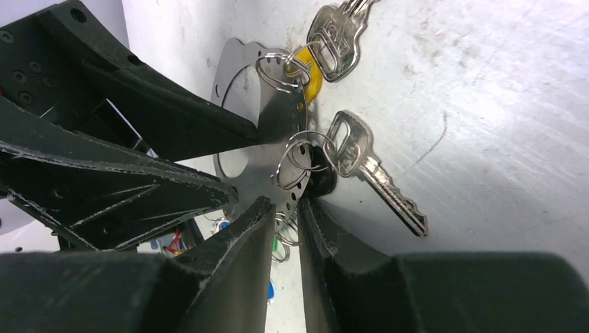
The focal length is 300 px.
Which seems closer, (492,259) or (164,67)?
(492,259)

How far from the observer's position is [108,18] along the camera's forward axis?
507 mm

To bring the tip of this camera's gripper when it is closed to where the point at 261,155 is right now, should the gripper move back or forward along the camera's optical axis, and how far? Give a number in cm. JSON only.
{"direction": "forward", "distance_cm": 2.9}

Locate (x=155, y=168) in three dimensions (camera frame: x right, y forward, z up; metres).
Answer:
(-0.061, 0.133, -0.001)

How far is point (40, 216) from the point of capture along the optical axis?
134 millimetres

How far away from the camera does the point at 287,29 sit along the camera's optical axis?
13.2 centimetres

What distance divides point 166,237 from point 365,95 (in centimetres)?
45.2

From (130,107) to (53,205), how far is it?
0.208 ft

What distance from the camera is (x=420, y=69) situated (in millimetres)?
85

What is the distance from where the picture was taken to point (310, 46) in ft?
0.40

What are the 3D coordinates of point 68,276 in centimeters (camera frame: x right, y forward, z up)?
(-2.4, 3.2, -1.2)

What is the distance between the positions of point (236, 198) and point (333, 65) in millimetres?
76

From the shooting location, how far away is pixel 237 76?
18.6 centimetres

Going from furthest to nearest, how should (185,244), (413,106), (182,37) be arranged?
(185,244) → (182,37) → (413,106)

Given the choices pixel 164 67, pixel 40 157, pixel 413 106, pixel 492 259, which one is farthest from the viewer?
pixel 164 67

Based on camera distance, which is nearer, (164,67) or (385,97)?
(385,97)

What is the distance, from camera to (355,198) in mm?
122

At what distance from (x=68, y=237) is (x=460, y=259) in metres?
0.17

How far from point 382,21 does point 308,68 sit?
39 mm

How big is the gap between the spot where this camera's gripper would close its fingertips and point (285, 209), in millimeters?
20

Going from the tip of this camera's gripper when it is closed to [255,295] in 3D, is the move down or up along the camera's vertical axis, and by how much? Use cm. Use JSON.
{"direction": "down", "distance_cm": 2.3}

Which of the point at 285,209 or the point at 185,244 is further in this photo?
the point at 185,244

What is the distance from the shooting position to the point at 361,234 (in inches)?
4.89

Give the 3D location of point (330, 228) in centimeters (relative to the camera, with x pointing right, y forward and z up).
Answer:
(1.3, 9.8, -2.0)

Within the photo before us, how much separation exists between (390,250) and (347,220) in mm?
23

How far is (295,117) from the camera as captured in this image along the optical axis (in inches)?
5.49

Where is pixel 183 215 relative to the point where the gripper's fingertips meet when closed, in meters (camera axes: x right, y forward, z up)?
(-0.052, 0.001, -0.006)
